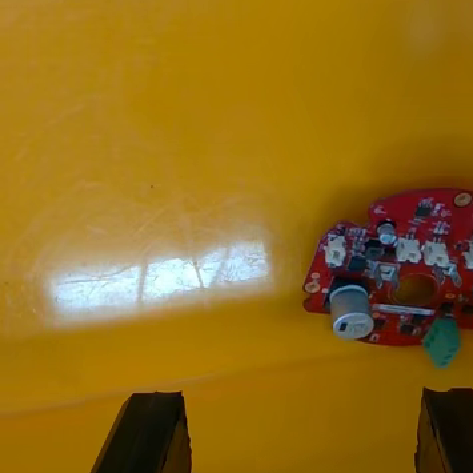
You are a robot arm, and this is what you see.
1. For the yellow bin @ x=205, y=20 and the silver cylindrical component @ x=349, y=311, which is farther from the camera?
the silver cylindrical component
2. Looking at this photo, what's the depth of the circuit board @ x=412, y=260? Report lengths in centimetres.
approximately 19.6 cm
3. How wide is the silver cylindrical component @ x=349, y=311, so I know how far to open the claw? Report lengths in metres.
approximately 0.014 m
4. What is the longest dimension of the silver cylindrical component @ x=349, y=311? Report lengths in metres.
approximately 0.021 m
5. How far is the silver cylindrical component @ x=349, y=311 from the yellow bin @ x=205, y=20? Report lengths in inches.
approximately 4.6 in
